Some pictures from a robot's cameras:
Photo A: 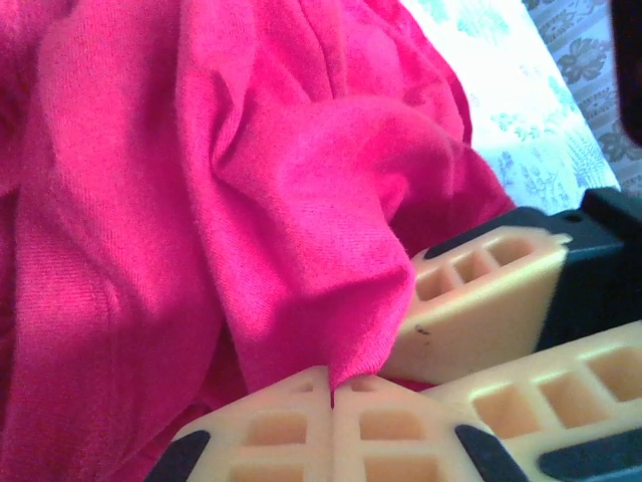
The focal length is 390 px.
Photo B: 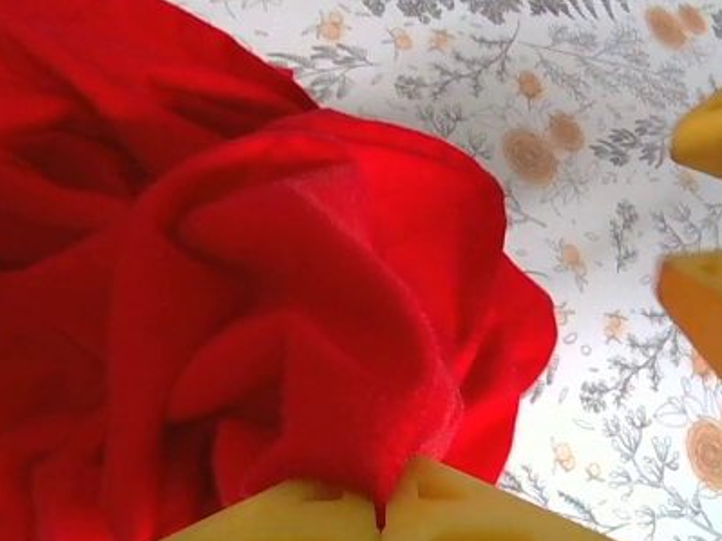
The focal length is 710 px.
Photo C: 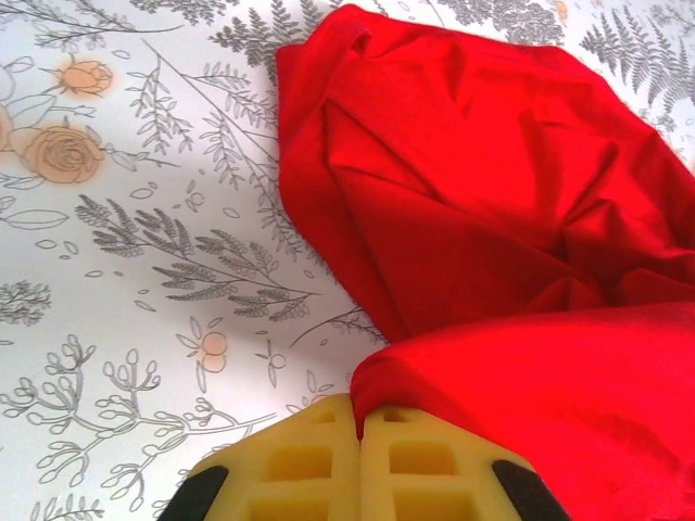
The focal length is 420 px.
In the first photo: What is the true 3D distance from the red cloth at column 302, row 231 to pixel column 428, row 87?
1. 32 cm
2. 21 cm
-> 2.
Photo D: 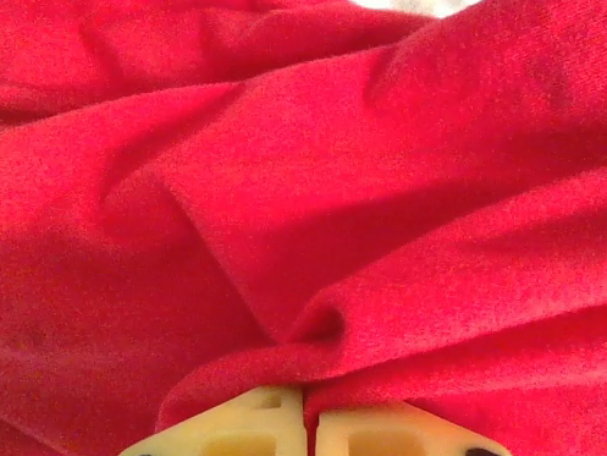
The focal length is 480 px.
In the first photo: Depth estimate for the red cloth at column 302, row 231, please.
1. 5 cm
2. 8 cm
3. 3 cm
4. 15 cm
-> 2.
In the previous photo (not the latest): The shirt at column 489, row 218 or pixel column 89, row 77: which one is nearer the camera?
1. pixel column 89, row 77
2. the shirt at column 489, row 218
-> 1.
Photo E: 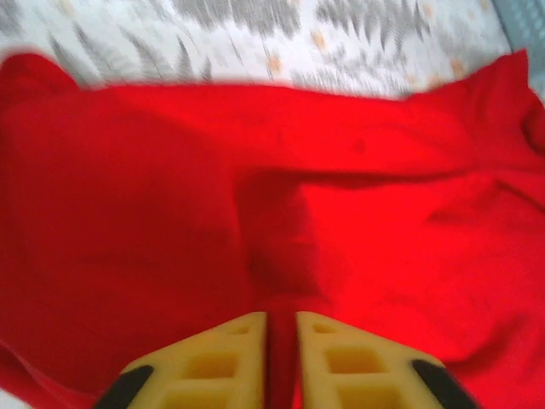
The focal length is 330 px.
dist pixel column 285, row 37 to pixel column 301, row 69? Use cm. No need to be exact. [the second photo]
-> 2 cm
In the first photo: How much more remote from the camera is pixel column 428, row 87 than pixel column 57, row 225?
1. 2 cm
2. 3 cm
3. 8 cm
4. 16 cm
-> 4.
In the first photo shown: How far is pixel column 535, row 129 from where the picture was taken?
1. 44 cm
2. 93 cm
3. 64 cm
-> 1.
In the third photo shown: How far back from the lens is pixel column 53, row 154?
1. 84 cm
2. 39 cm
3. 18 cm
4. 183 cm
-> 3.
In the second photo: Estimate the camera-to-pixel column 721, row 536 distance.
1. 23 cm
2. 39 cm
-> 2.
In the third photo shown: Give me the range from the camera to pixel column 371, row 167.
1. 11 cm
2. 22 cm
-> 2.
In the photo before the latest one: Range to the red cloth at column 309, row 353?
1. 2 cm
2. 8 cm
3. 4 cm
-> 2.
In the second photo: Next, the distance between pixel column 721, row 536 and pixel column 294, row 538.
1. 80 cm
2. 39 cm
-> 2.
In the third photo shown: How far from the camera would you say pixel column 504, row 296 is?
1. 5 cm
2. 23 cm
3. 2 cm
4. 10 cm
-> 2.
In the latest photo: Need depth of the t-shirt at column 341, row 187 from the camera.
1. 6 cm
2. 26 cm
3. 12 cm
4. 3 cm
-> 2.
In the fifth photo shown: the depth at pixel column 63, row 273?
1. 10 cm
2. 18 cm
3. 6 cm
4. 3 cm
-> 2.
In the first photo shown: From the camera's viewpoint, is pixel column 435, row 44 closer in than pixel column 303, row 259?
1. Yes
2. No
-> 2.
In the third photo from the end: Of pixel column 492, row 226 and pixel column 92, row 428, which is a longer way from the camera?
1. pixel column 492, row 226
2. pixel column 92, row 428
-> 1.
